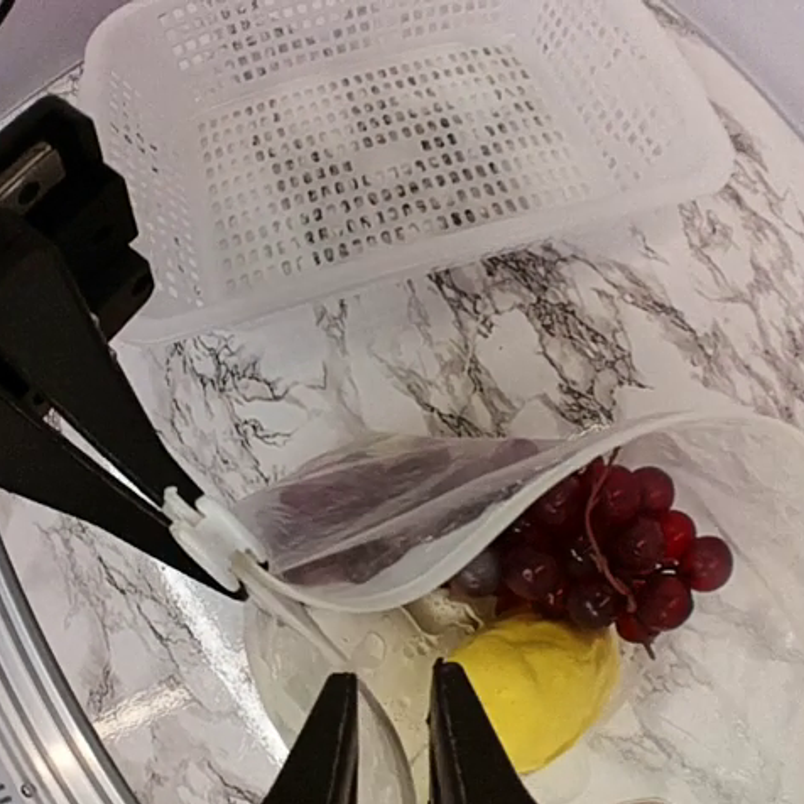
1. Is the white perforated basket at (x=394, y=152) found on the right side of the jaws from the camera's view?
Yes.
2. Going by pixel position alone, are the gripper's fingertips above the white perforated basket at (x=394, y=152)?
No.
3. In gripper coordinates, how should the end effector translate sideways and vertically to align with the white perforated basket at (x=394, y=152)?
0.4 in to the right / 3.0 in up.
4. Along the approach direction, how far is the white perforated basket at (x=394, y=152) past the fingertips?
14.1 in.
